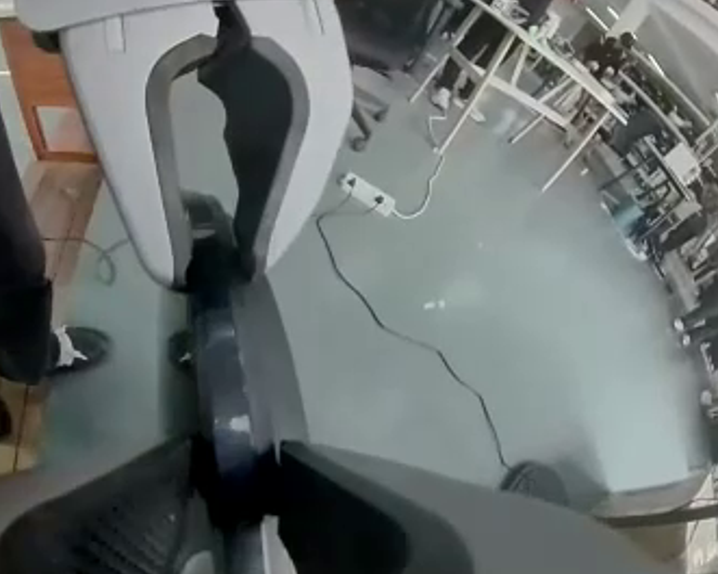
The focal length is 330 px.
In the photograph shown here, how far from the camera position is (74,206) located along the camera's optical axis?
2.560ft

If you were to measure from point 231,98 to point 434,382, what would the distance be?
1067 millimetres

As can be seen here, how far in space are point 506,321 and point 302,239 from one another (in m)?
0.909

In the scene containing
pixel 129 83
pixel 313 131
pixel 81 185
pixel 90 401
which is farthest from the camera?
pixel 81 185

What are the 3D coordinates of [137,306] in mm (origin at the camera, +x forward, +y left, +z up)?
(710, 561, -55)

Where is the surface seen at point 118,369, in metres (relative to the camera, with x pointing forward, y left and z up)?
(0.621, 0.556, -0.209)

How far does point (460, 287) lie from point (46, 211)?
5.073 ft

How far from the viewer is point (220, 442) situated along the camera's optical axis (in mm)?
92

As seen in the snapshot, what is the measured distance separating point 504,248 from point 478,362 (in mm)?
686

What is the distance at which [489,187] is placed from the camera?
1878 mm

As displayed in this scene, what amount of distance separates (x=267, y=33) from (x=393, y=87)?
2.265 m

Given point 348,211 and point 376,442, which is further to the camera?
point 348,211

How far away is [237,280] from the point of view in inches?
4.50

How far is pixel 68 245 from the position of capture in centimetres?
72.2

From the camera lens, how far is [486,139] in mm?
2244

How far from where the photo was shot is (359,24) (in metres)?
1.248

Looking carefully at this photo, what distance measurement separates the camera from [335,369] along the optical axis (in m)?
0.928

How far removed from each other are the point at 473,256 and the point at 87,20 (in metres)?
1.540

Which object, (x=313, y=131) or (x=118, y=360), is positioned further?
(x=118, y=360)

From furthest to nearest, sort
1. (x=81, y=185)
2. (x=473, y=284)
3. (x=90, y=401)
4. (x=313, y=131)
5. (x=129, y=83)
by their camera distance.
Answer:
(x=473, y=284) > (x=81, y=185) > (x=90, y=401) > (x=313, y=131) > (x=129, y=83)

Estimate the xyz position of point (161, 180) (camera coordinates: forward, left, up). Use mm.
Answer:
(89, 61, 35)

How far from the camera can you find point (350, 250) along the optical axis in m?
1.148

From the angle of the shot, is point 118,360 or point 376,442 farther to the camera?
point 376,442
